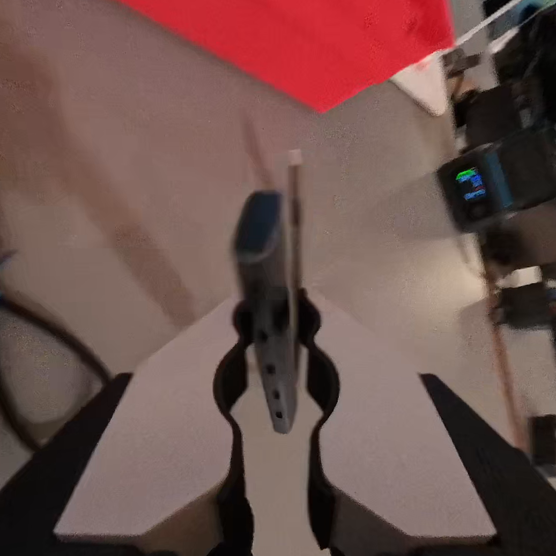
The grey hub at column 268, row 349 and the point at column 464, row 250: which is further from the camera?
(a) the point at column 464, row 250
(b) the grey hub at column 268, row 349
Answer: a
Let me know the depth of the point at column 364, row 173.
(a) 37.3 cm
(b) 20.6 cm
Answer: a
